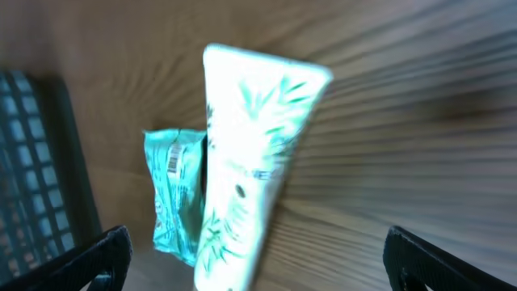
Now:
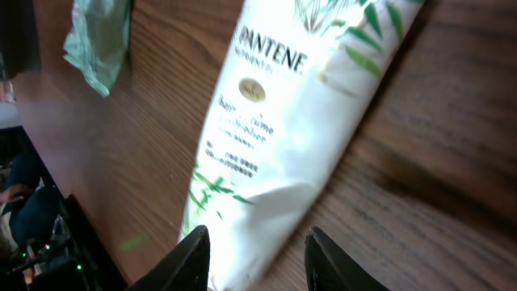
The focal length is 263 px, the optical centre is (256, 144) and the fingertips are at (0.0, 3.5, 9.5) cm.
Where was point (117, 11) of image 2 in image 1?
[195, 198]
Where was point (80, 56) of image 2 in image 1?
[169, 242]
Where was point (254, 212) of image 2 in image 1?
out of view
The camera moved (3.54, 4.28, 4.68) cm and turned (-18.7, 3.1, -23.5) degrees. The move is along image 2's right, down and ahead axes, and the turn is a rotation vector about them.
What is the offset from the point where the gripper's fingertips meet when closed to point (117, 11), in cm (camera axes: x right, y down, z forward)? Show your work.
In image 1: (195, 198)
Lens distortion: small
Corrected for the turn = (195, 198) rotated by (18.7, -3.1, 23.5) degrees = (181, 81)
Parallax in y = 81 − 11 = 70 px
Pixels from centre = 81 − 144 = -63 px
Depth = (focal length × move down − pixels from centre × move ahead) ÷ parallax = (263 × 4.28 − (-63) × 4.68) ÷ 70 = (1125.64 − (-294.84)) ÷ 70 = 1420.48 ÷ 70 = 20.3 cm
Right of the camera ≈ -10.8 cm
Down from the camera ≈ -10.4 cm
Offset = (right, down, depth) − fingertips = (-10.8, -10.4, 20.3) − (0.0, 3.5, 9.5) = (-10.8, -13.9, 10.8) cm
Would the fingertips close on that exact spot? no
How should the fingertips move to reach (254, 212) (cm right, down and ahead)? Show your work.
In image 1: out of view, so can't triangulate
Depth by eye ≈ 11.8 cm
Right of the camera = (x − centre x) × depth ÷ focal length = (254 − 256) × 11.8 ÷ 263 = -0.1 cm
Down from the camera = (y − centre y) × depth ÷ focal length = (212 − 144) × 11.8 ÷ 263 = 3.1 cm
Offset = (right, down, depth) − fingertips = (-0.1, 3.1, 11.8) − (0.0, 3.5, 9.5) = (-0.1, -0.4, 2.3) cm
Would the fingertips close on that exact spot? no
